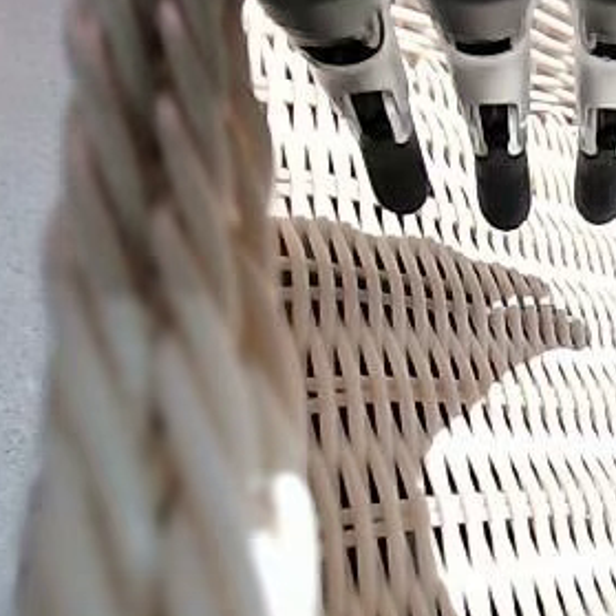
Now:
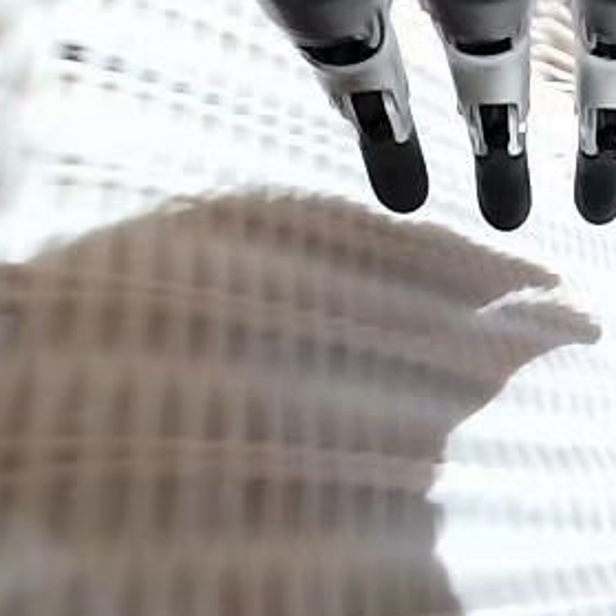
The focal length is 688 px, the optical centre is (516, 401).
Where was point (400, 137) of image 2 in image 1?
on the gripper
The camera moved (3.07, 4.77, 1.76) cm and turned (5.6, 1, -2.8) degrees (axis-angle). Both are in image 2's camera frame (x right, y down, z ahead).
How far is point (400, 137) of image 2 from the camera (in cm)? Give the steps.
Match in image 1: it moves with the camera, so can't triangulate
Estimated depth ≈ 12.8 cm
